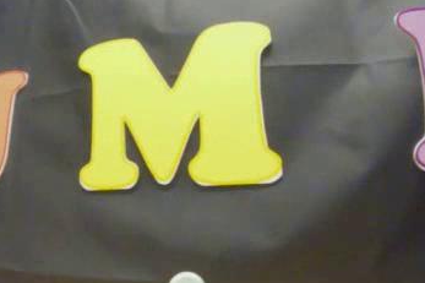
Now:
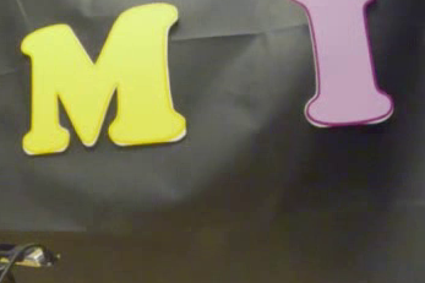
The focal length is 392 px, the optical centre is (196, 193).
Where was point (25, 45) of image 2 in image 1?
[83, 61]
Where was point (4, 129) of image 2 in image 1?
[56, 157]
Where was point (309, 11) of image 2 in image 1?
[418, 43]
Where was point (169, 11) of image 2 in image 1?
[261, 32]
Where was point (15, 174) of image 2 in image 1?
[69, 211]
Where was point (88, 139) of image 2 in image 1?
[163, 175]
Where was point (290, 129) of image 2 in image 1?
[398, 173]
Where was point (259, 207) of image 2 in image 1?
[358, 256]
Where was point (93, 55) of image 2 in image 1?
[169, 78]
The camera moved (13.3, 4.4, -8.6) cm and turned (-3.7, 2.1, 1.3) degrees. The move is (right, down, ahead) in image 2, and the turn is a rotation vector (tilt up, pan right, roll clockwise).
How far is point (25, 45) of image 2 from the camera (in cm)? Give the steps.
Same point in image 1: (83, 61)
Lens distortion: too large to triangulate
Depth by eye: about 77.8 cm
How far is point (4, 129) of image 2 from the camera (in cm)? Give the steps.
Same point in image 1: (56, 157)
Lens distortion: too large to triangulate
Depth by eye: about 79.7 cm
